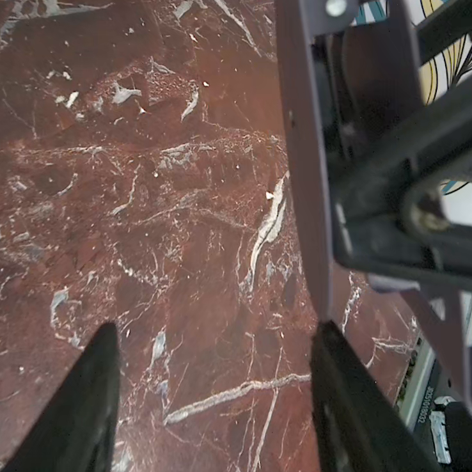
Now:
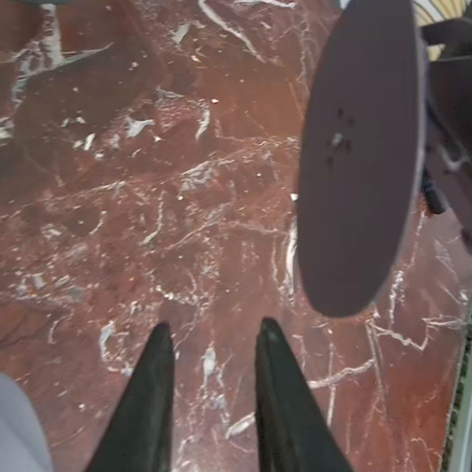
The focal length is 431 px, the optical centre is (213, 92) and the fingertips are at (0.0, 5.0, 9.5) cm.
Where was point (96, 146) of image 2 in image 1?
[78, 106]
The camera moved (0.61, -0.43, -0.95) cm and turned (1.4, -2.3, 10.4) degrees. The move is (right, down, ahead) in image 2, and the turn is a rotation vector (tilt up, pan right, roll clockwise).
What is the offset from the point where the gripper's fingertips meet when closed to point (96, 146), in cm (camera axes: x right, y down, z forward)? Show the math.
Match in image 1: (78, 106)
Lens distortion: small
With the camera's turn undone = (78, 106) rotated by (-1.4, 2.3, -10.4) degrees = (102, 139)
Disparity in y = 139 - 146 = -7 px, too small to triangulate
Depth by eye ≈ 27.1 cm
Right of the camera ≈ -7.4 cm
Down from the camera ≈ 3.2 cm
From the fingertips = (right, down, depth) - fingertips = (-7.4, 3.2, 27.1) - (0.0, 5.0, 9.5) = (-7.4, -1.8, 17.6) cm
Would the fingertips close on that exact spot? no
